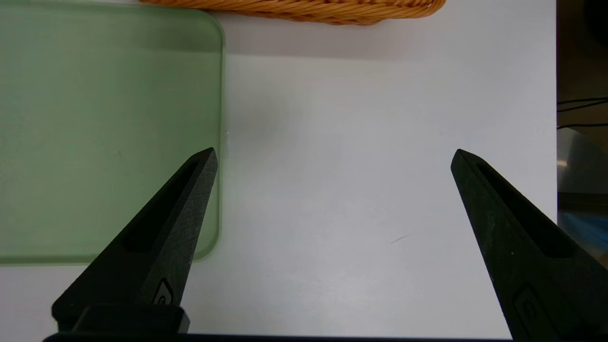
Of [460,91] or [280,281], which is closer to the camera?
[280,281]

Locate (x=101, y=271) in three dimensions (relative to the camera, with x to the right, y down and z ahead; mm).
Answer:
(-44, 21, 66)

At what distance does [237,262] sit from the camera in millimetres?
333

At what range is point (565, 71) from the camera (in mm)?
1191

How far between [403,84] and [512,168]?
16.8 cm

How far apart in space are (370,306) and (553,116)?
324mm

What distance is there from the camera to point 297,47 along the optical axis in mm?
349

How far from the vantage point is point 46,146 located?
0.316 m

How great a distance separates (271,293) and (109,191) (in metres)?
0.203

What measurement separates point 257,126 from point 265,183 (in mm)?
64

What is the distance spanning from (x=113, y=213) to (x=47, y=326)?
129mm

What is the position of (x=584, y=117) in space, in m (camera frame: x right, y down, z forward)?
(1.042, -0.208, 1.147)

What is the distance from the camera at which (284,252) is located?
1.111 feet

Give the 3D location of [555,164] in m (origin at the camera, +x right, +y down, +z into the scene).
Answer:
(0.307, -0.011, 0.377)

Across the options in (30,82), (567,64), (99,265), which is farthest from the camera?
(567,64)

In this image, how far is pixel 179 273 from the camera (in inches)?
3.32

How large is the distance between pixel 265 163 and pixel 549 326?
293 mm

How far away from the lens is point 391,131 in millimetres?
356

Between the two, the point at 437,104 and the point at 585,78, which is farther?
the point at 585,78

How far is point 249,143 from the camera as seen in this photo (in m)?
0.339

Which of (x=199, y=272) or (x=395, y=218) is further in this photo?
(x=395, y=218)

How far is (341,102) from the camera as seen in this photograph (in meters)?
0.351

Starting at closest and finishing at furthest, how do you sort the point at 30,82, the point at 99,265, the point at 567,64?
the point at 99,265 < the point at 30,82 < the point at 567,64
